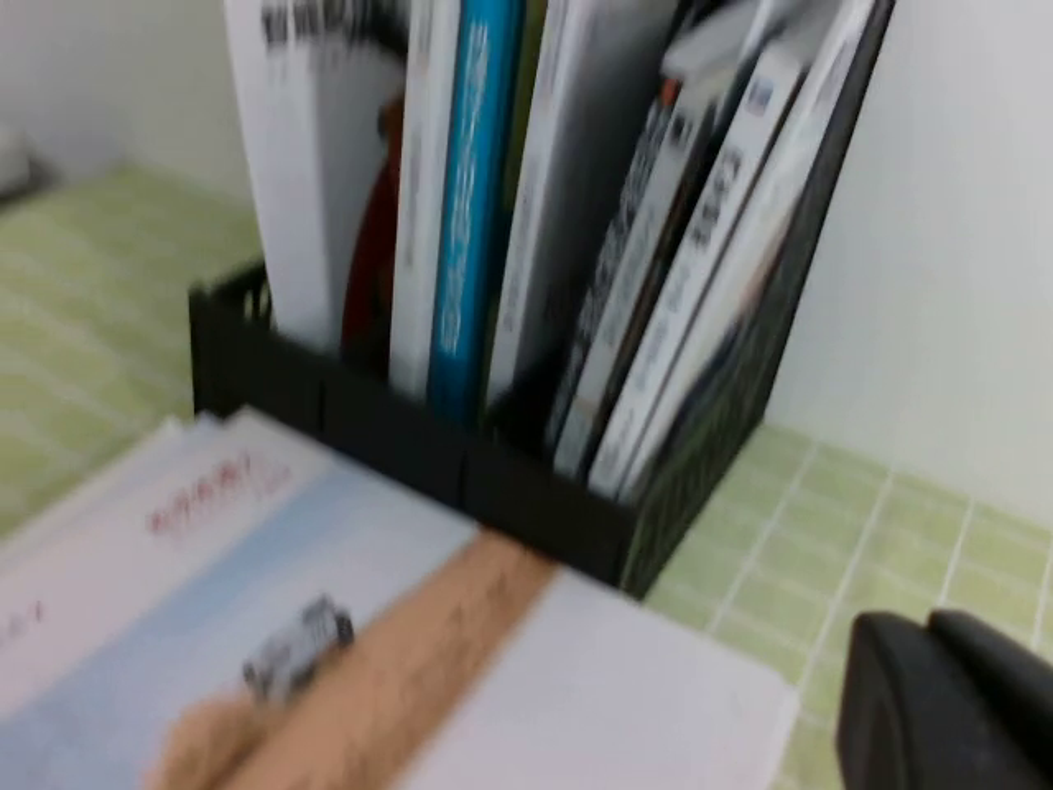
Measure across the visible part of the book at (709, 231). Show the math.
Physical size: about 19.4 cm
Edge pixels: (598, 493), (788, 49)
Size in pixels = sqrt((788 - 598)^2 + (493 - 49)^2) = 483 px
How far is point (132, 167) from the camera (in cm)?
86.4
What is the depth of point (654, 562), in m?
0.494
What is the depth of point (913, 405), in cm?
61.3
